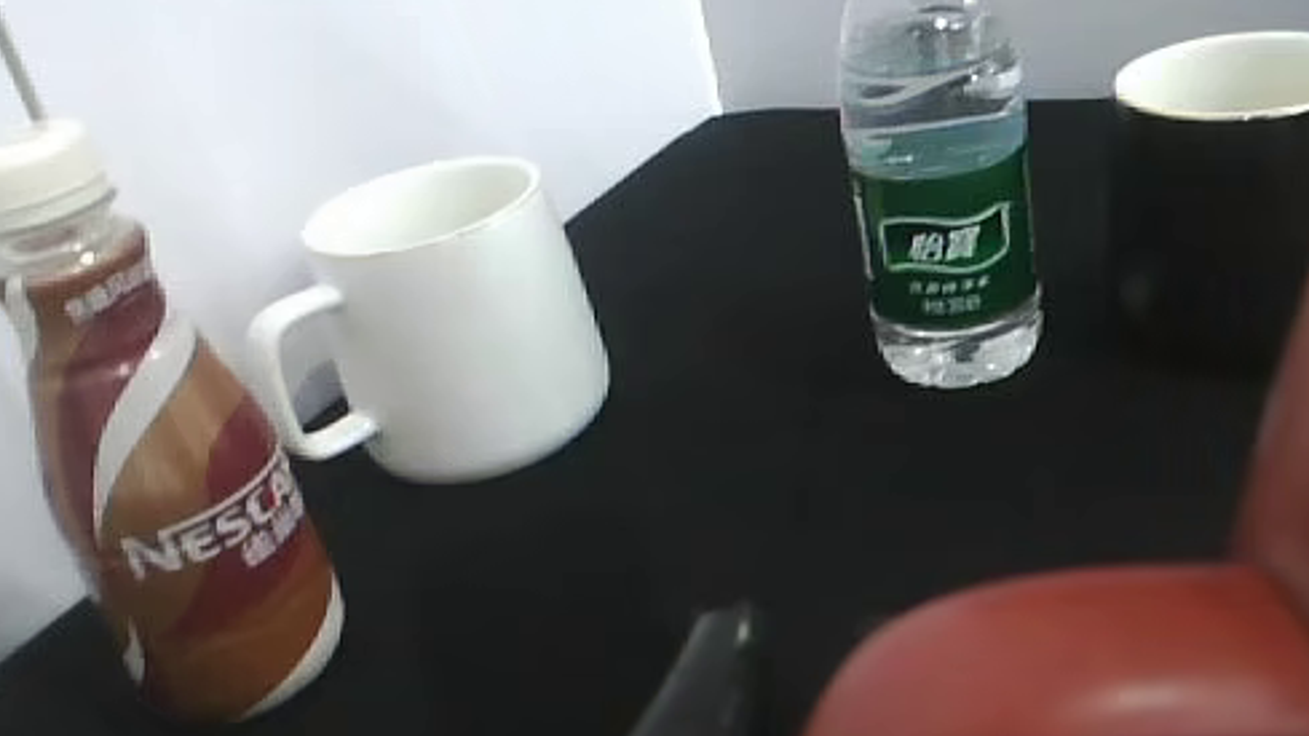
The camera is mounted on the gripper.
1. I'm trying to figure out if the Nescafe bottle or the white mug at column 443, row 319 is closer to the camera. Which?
Nescafe bottle
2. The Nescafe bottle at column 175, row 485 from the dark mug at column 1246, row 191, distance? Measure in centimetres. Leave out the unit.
32.2
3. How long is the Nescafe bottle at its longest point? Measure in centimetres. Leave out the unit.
16.1
